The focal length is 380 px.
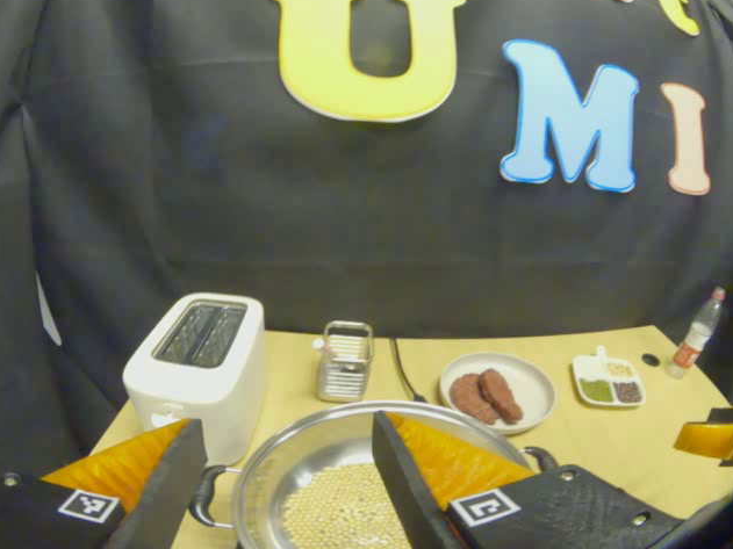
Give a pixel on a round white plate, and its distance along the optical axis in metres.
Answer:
(525, 387), 0.607 metres

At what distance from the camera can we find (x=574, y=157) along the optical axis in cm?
64.9

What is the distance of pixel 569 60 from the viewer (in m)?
0.551

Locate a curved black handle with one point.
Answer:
(202,498)

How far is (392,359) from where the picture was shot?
677 millimetres

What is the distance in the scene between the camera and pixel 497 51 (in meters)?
0.540

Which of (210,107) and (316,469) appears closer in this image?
(316,469)

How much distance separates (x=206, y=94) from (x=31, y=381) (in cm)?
73.8

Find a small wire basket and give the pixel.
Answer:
(345, 361)

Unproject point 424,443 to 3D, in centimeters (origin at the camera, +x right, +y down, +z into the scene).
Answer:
(2.6, 7.5, 13.1)

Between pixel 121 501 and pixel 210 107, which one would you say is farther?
pixel 210 107

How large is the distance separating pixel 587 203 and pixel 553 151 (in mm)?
159

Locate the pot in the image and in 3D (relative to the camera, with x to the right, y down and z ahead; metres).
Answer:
[351, 513], at (0.001, 0.288, 0.318)

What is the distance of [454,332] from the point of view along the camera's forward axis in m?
0.804

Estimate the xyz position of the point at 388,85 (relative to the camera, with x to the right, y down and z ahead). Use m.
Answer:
(0.052, -0.357, 0.552)

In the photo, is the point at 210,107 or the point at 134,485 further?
the point at 210,107

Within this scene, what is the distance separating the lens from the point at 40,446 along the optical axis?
48.4 cm

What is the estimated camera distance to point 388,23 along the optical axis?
0.502 meters

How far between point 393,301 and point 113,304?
59.1cm

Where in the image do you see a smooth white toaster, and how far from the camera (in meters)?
(200, 371), 0.355 meters

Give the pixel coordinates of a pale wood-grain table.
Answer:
[618,448]

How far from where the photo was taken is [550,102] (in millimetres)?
593

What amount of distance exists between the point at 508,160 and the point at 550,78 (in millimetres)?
220
